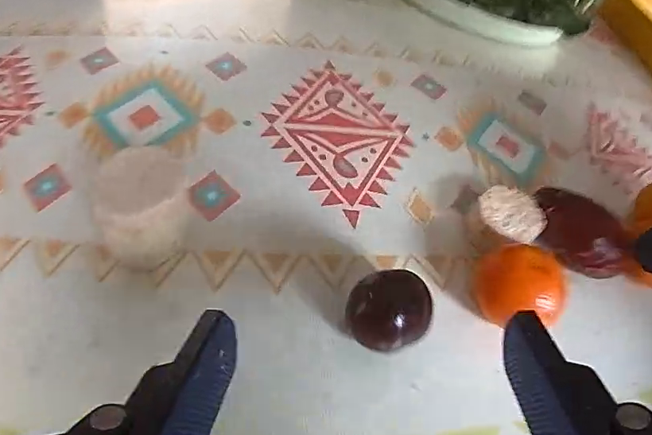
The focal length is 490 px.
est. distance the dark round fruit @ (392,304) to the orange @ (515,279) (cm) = 4.6
